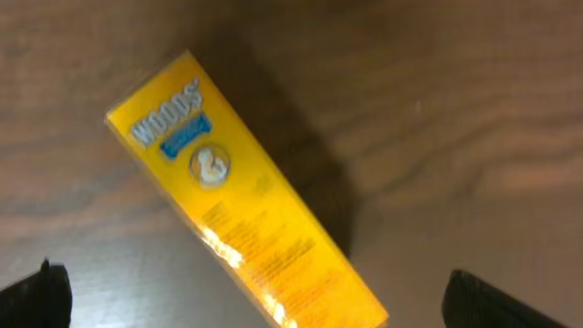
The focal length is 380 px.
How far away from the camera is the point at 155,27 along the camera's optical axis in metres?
0.192

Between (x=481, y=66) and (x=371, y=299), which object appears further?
(x=481, y=66)

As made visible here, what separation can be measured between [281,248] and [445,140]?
5.11 inches

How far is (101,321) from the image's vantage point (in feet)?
0.643

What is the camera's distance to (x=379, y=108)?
0.221 metres

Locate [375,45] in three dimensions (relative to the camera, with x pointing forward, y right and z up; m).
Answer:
(0.217, 0.047, 0.067)

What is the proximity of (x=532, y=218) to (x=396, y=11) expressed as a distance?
0.151 m

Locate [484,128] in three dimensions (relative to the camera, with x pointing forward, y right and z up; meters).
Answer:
(0.235, 0.114, 0.021)

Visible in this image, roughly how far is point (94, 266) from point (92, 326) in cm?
3.3

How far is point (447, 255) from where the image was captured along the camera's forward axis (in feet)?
0.773

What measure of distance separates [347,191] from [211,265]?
3.44 inches

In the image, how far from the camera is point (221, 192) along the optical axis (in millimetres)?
148

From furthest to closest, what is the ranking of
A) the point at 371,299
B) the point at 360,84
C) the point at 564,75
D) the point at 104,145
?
1. the point at 564,75
2. the point at 360,84
3. the point at 104,145
4. the point at 371,299

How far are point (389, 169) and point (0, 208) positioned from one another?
212 mm

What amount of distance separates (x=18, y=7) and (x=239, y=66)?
0.381 ft

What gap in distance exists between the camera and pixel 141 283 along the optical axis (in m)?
0.199

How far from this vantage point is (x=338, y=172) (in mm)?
218

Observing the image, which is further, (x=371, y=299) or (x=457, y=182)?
(x=457, y=182)

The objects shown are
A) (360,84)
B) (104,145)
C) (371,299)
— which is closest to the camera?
(371,299)

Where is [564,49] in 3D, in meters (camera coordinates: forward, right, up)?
(0.242, 0.164, 0.069)

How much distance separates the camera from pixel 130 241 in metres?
0.197

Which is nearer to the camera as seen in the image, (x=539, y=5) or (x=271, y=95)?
(x=271, y=95)

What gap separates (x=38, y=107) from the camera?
182 millimetres
